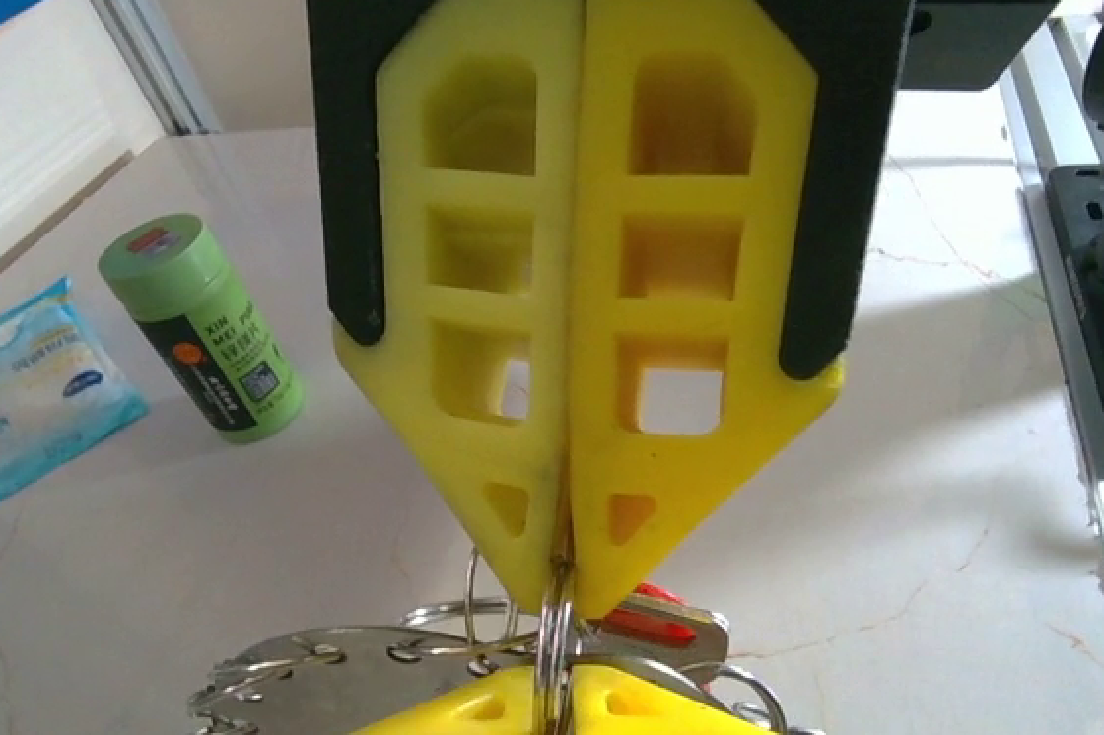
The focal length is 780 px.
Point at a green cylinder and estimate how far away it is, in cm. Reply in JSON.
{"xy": [168, 270], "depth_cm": 32.7}
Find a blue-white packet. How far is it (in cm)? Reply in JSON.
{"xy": [40, 391], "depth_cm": 44.7}
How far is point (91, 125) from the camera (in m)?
0.709
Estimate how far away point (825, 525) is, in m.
0.297
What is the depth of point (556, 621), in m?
0.084
